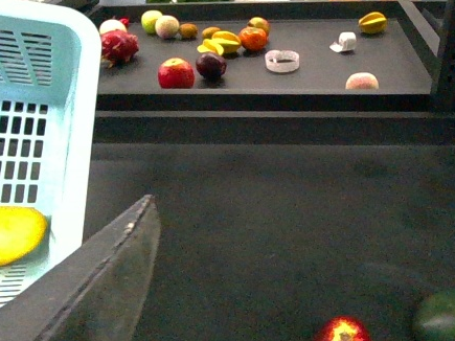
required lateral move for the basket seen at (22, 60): left
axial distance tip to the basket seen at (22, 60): 329 mm
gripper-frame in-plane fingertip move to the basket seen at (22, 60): left by 282 mm and down by 101 mm
